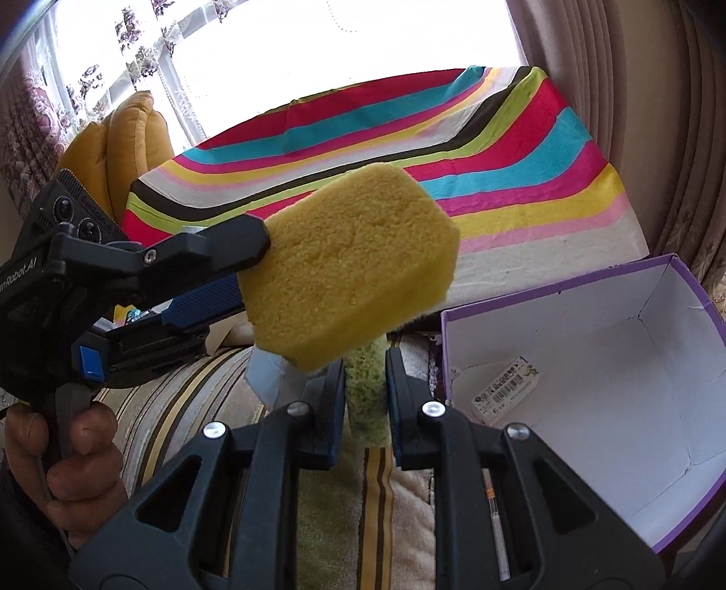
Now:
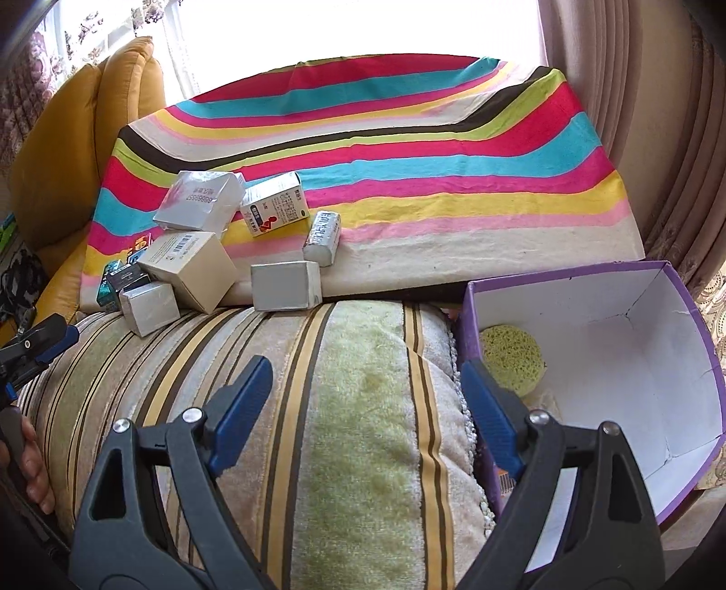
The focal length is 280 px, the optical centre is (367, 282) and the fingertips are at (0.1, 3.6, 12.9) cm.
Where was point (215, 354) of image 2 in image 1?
[203, 402]
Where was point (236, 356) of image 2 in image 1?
[219, 404]
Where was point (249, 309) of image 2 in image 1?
[243, 354]
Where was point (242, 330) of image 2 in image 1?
[229, 377]
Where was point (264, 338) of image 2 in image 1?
[243, 386]
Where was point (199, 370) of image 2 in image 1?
[189, 418]
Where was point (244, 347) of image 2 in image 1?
[227, 395]
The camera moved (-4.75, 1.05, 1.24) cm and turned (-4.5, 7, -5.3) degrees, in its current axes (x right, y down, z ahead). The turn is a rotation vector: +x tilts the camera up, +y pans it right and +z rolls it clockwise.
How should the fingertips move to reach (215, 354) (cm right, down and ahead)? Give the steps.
In image 1: (203, 402)
Lens distortion: too large to triangulate
Depth ≈ 15.1 cm
Right of the camera ≈ -9.4 cm
Down from the camera ≈ 4.5 cm
From the fingertips = (right, down, depth) - fingertips = (-9.4, 4.5, 15.1) - (0.1, 3.6, 12.9) = (-9.5, 0.9, 2.2) cm
Between the fingers? no
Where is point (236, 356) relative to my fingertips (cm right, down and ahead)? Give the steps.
In image 1: (219, 404)
Lens distortion: too large to triangulate
Depth ≈ 14.9 cm
Right of the camera ≈ -7.8 cm
Down from the camera ≈ 4.4 cm
From the fingertips = (right, down, depth) - fingertips = (-7.8, 4.4, 14.9) - (0.1, 3.6, 12.9) = (-7.9, 0.8, 2.0) cm
Between the fingers? no
